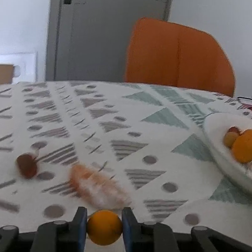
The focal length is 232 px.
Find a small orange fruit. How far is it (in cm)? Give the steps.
Pixel: (104, 227)
Endpoints: (104, 210), (104, 246)
Size in pixels = 246 − 210 = 36 px
True size ≈ 2.1 cm
Depth = focal length × true size ÷ size in pixels = 232 × 2.1 ÷ 36 = 13.5 cm
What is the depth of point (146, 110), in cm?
38.7
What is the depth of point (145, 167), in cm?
26.8
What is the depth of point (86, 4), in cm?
132.3
